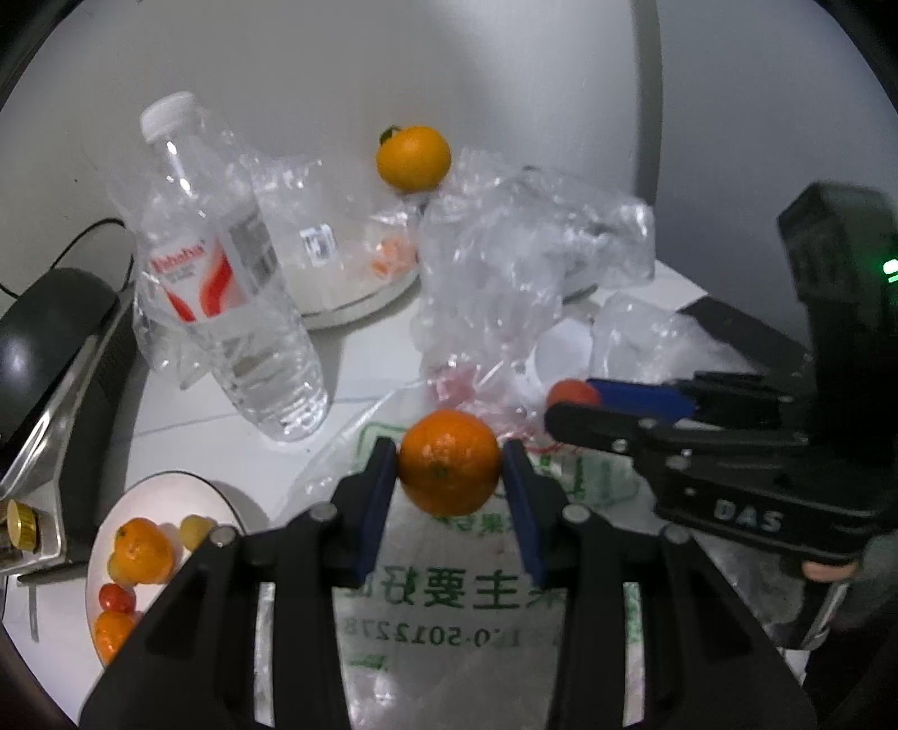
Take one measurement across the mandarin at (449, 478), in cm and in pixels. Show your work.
Actual size ≈ 3.9 cm
Opposite edges: (449, 409), (449, 517)
Size in the image = 517 - 409 = 108 px
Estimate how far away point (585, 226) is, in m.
0.15
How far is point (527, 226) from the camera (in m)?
0.16
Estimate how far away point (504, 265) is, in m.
0.17
